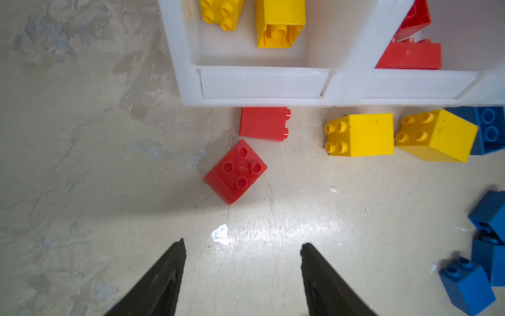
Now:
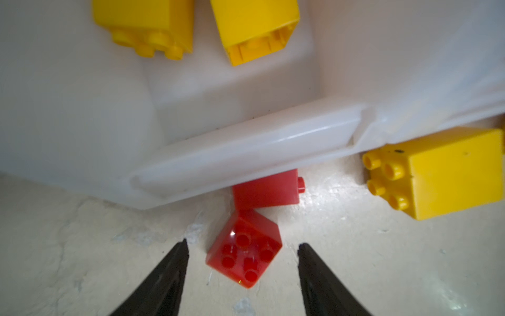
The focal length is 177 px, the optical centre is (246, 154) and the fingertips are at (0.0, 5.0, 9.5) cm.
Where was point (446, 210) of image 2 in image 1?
[366, 153]
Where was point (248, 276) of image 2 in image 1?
[240, 183]
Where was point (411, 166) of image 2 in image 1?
[350, 120]
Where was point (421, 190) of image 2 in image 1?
[354, 137]
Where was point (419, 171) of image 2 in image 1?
[354, 125]
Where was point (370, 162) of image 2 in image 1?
[328, 128]
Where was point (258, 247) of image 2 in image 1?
[251, 162]
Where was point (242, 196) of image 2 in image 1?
[247, 124]
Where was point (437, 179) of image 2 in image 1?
[362, 133]
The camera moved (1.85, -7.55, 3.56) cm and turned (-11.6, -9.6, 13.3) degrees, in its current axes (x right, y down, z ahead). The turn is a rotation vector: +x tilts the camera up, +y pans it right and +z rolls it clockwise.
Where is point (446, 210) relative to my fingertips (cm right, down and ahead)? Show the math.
In image 1: (366, 153)
Lens distortion: small
Without the rotation = (366, 153) rotated by (11.6, 9.6, -13.3) degrees = (413, 77)
Shift in y = 77 - 210 = -133 px
Pixels from centre = 77 - 154 = -77 px
Depth = (focal length * move down - pixels from centre * move ahead) / shift = (177 * (-7.55) - (-77) * 3.56) / (-133) = (-1336.35 - (-274.12)) / (-133) = -1062.23 / (-133) = 8.0 cm
Right of the camera = (x - centre x) * depth / focal length = (446 - 246) * 8.0 / 177 = 9.0 cm
Down from the camera = (y - centre y) * depth / focal length = (210 - 154) * 8.0 / 177 = 2.5 cm
Offset = (right, down, depth) - fingertips = (9.0, 2.5, 8.0) - (0.0, 5.0, 9.5) = (9.0, -2.5, -1.5) cm
Would closing now pinch that exact spot? no
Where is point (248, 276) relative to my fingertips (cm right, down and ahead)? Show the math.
In image 1: (240, 183)
Lens distortion: small
Without the rotation = (240, 183) rotated by (11.6, 9.6, -13.3) degrees = (272, 144)
Shift in y = 144 - 276 = -132 px
Pixels from centre = 144 - 154 = -10 px
Depth = (focal length * move down - pixels from centre * move ahead) / shift = (177 * (-7.55) - (-10) * 3.56) / (-132) = (-1336.35 - (-35.6)) / (-132) = -1300.75 / (-132) = 9.9 cm
Right of the camera: about 0.1 cm
Down from the camera: about 6.4 cm
Offset = (right, down, depth) - fingertips = (0.1, 6.4, 9.9) - (0.0, 5.0, 9.5) = (0.1, 1.4, 0.4) cm
Would closing now pinch that exact spot? maybe
